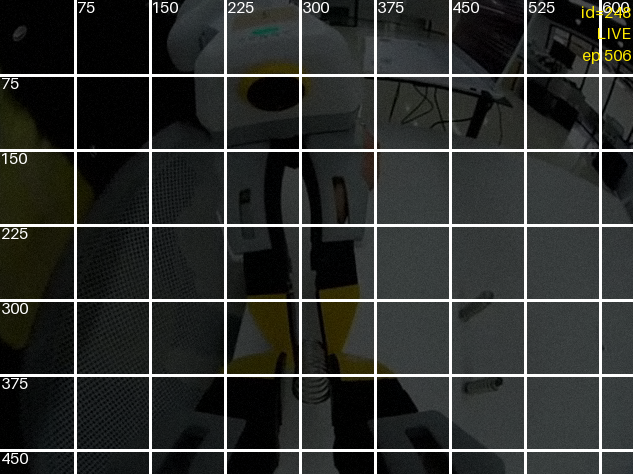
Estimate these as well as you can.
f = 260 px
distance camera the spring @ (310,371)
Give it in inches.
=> 4.3
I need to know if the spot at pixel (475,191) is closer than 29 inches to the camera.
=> Yes.
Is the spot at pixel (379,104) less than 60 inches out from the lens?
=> No.
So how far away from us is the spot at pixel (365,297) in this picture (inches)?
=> 10.9
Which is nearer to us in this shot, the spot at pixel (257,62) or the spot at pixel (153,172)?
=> spot at pixel (257,62)
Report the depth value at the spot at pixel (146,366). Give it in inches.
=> 6.9
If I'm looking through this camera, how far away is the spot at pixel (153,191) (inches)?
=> 8.0
